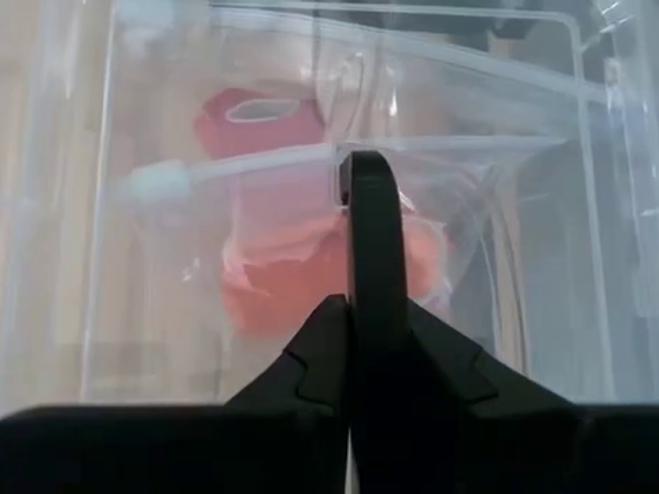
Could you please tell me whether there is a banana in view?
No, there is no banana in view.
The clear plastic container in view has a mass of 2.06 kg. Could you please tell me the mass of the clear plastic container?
The clear plastic container has a mass of 2.06 kg.
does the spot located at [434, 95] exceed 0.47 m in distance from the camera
No.
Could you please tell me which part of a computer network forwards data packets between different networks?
A router.
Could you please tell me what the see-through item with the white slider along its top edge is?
It is a clear plastic zip bag.
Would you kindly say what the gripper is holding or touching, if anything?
Possibly a clear plastic bag; contact is unclear.
